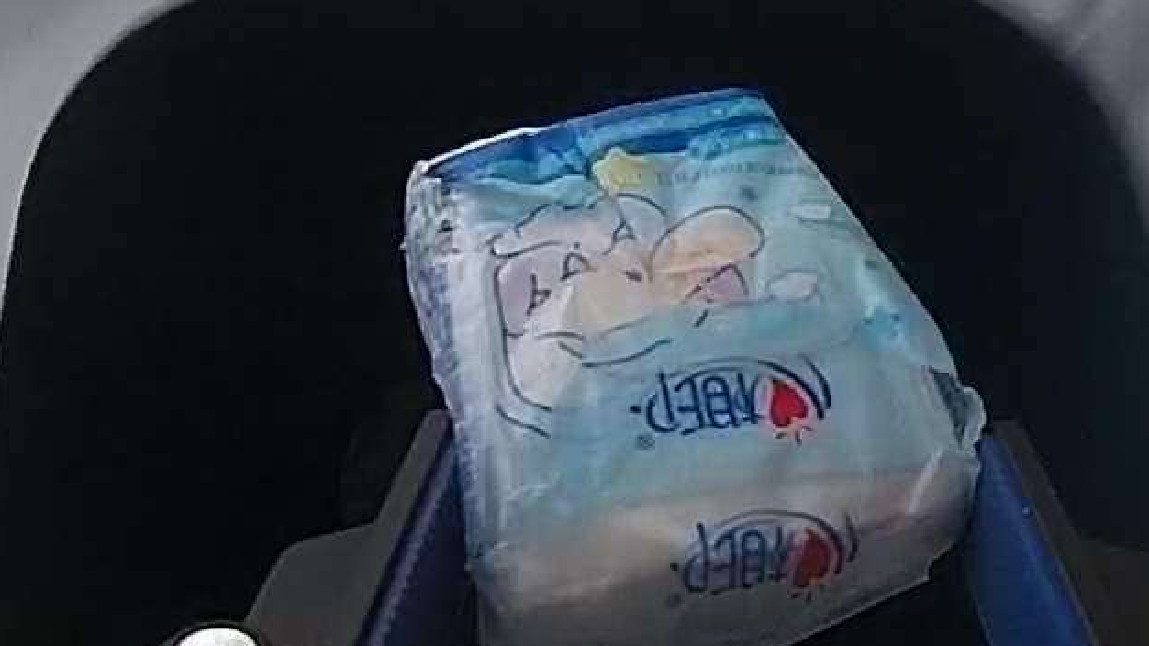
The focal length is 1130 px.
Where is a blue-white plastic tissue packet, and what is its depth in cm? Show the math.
Position in the image: (713, 428)
Edges: (453, 426), (937, 330)
Span in the image = sqrt((937 - 453)**2 + (426 - 330)**2) = 493 px
Real span ~ 5.3 cm
Depth = focal length * real span / span in the image = 1130 * 5.3 / 493 = 12.1 cm
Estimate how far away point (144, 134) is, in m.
0.20
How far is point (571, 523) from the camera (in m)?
0.10
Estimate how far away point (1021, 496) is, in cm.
10.3
